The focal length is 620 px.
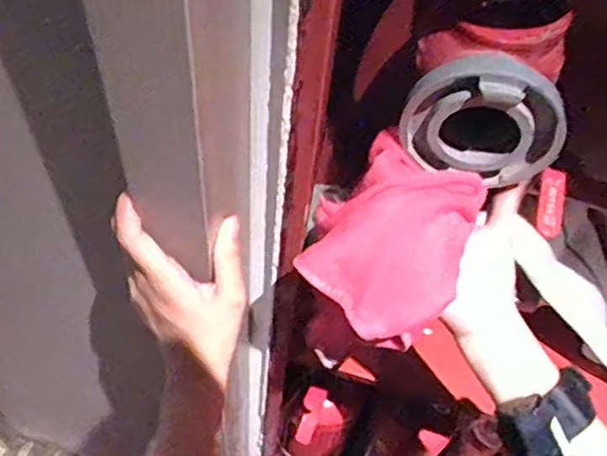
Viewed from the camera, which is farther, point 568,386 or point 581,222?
point 581,222

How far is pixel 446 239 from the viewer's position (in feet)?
1.410

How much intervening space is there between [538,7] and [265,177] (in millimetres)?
221

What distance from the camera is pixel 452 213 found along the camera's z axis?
0.429 meters

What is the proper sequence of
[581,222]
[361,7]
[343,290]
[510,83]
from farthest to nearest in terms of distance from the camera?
[581,222] → [361,7] → [343,290] → [510,83]

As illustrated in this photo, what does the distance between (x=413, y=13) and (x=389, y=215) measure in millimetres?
208

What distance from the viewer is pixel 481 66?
37.9 centimetres

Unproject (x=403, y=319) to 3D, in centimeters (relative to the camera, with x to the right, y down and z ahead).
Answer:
(6.9, 6.3, 42.5)

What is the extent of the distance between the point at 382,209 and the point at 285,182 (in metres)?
0.071

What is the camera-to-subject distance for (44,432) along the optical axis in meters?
1.376

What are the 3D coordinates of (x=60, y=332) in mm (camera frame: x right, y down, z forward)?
(-498, 214, 1264)

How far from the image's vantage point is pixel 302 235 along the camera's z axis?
1.592ft

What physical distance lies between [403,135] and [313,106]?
9.5cm

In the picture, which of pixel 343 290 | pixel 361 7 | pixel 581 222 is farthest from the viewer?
pixel 581 222

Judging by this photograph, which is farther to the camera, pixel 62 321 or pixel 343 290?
pixel 62 321

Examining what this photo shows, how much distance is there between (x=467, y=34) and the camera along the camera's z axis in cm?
41.0

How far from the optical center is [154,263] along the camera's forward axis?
380 millimetres

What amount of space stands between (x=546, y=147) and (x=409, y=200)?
0.095 metres

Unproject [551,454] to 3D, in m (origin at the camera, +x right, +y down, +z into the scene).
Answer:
(0.155, 0.142, 0.388)

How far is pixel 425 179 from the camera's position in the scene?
439mm

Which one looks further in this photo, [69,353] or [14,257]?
[69,353]

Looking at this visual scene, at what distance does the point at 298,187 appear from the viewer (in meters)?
0.436

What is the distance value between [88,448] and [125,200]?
1.192 m
